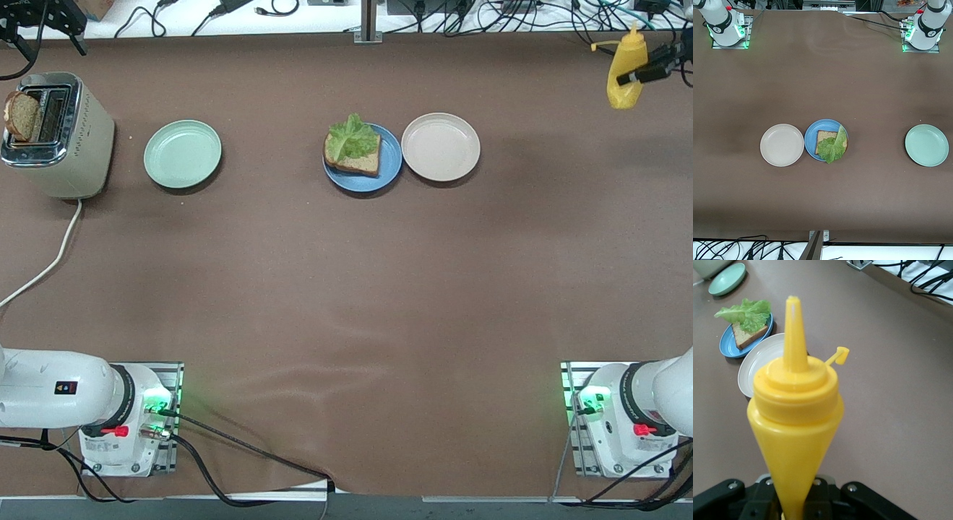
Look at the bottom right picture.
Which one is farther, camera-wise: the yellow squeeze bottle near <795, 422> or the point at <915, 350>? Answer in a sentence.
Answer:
The point at <915, 350> is more distant.
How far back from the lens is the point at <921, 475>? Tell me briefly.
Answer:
Approximately 31 cm.
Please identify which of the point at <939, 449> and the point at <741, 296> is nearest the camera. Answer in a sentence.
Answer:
The nearer one is the point at <939, 449>.
